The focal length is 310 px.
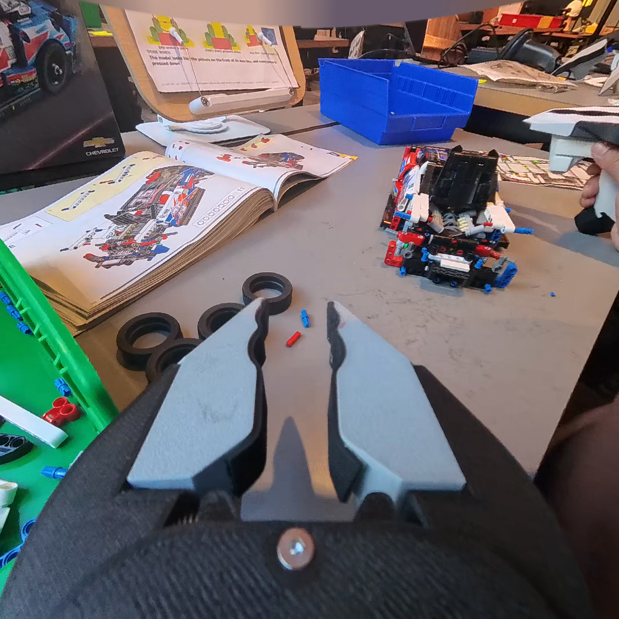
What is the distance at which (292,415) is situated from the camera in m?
0.192

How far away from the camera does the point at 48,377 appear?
0.630ft

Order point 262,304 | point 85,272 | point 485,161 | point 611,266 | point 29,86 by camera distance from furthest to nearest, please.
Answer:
point 29,86, point 611,266, point 485,161, point 85,272, point 262,304

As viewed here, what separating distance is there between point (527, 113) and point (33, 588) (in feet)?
3.022

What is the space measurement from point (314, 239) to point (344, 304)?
0.358ft

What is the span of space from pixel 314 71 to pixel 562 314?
2.392 metres

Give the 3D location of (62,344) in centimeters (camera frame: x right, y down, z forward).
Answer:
(-7.8, 1.2, 9.4)

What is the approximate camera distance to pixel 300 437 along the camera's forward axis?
0.181m

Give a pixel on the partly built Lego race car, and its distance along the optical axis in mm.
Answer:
(449, 218), 341 mm

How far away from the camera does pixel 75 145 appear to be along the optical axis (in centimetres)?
45.5

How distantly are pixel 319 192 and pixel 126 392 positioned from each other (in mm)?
363

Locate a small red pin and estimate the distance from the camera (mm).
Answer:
[292,339], 235 mm

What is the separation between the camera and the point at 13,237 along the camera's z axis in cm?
29.8

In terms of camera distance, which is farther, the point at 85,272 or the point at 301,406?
the point at 85,272

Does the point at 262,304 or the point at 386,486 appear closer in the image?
the point at 386,486

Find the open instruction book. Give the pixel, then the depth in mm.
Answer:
[154,218], 324 mm

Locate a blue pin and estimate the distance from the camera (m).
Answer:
[304, 318], 0.252 m

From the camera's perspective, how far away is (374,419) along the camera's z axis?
0.246 ft

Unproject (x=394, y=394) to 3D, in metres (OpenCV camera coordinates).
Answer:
(0.022, 0.023, 0.083)

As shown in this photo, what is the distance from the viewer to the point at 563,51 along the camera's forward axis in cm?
437.5

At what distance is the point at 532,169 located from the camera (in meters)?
0.587
